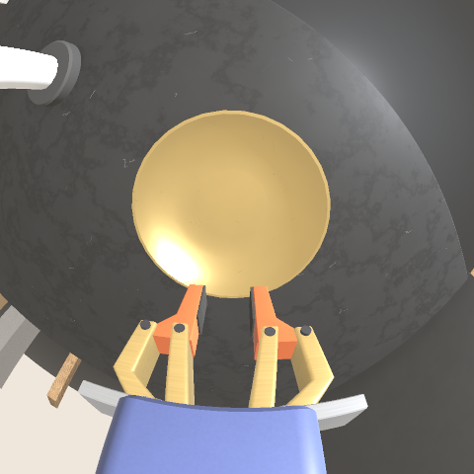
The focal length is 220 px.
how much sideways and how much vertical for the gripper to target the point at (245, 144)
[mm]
Right: 11 mm, up: 73 mm.
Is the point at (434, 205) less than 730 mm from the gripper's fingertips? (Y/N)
Y.
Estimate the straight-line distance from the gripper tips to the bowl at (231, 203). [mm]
132 mm.
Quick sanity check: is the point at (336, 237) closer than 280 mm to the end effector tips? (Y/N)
Y.
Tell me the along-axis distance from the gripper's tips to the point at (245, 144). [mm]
122 mm.
